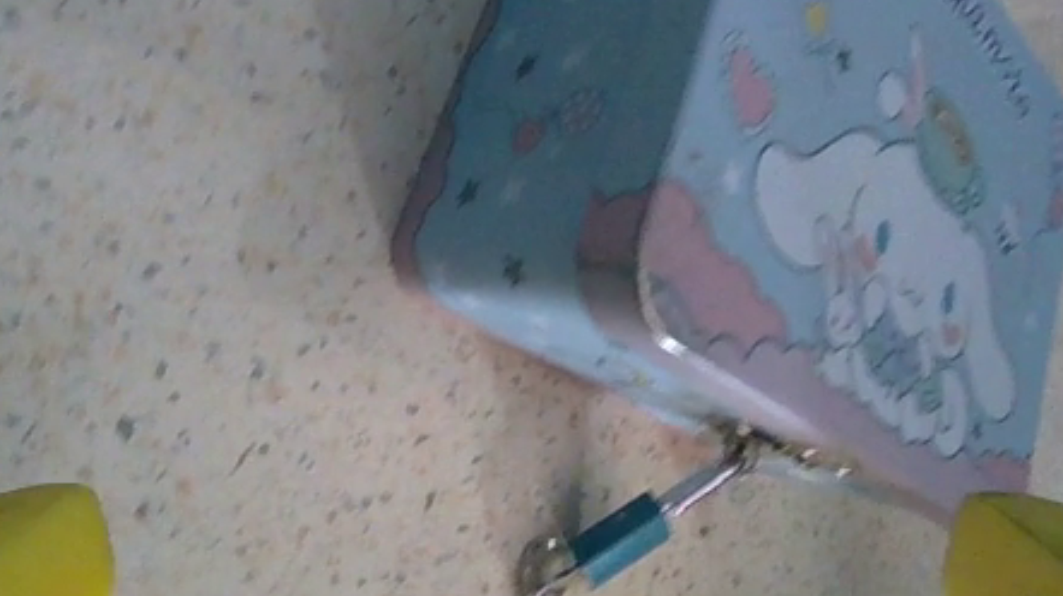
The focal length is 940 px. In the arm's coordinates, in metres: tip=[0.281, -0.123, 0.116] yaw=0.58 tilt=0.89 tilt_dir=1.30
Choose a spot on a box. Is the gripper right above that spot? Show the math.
Box: at (749, 169)
Going straight down, the gripper lands at: (134, 406)
Error right in the image ≈ 0.083 m
Error up in the image ≈ 0.044 m
Image right, in the arm's axes = (cos(yaw), sin(yaw)) = (cos(0.58), sin(0.58)) = (0.836, 0.548)
Image up, in the arm's axes = (-sin(yaw), cos(yaw)) = (-0.548, 0.836)
Move = error right · image right + error up · image up = 0.083 · (0.836, 0.548) + 0.044 · (-0.548, 0.836) = (0.045, 0.082) m
Goal = tip + move = (0.281, -0.123) + (0.045, 0.082) = (0.326, -0.041) m
Distance to move = √(0.045² + 0.082²) = 0.094 m
Lined up (within 0.02 m)? 0.094 ≥ 0.02, so no
